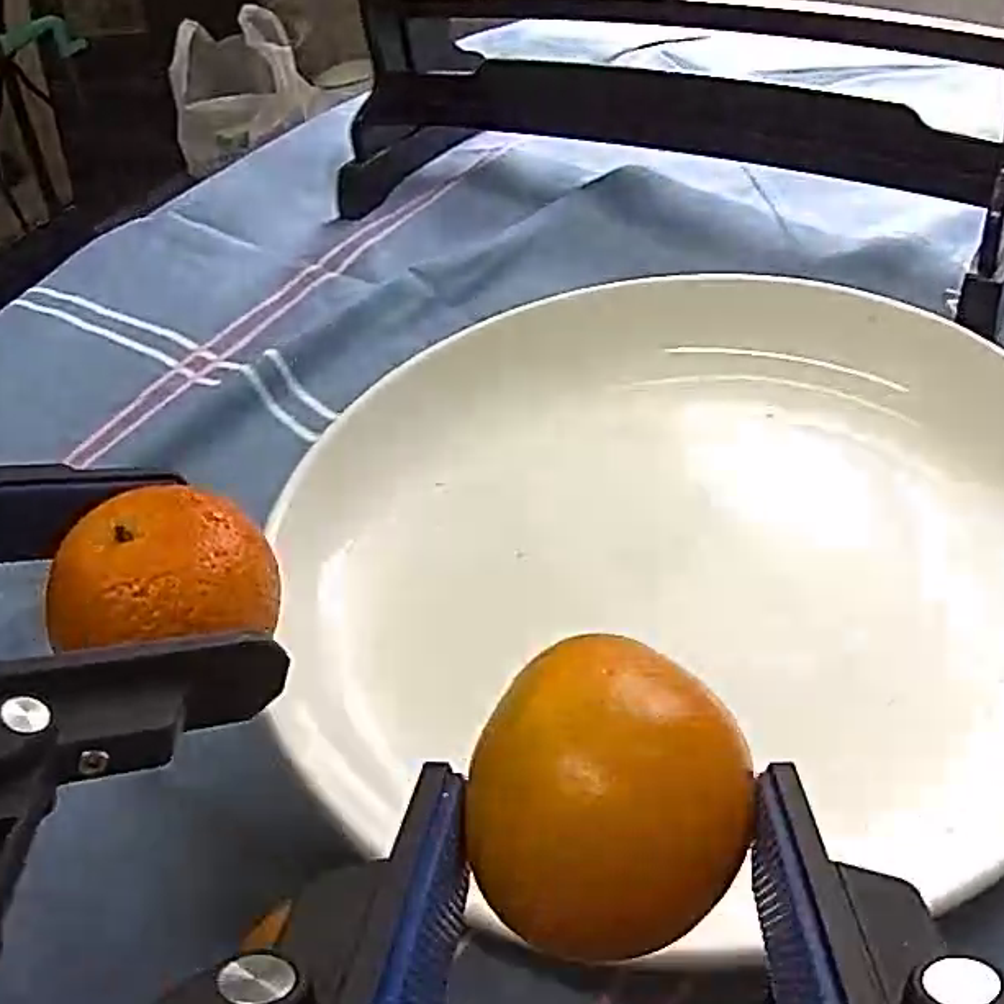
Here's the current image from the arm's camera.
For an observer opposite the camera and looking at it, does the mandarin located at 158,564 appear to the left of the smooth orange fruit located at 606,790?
no

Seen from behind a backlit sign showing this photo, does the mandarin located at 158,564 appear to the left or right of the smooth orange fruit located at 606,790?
right

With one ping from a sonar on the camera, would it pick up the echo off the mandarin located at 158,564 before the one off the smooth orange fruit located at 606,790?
no

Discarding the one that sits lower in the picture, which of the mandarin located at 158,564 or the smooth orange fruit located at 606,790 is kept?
the mandarin

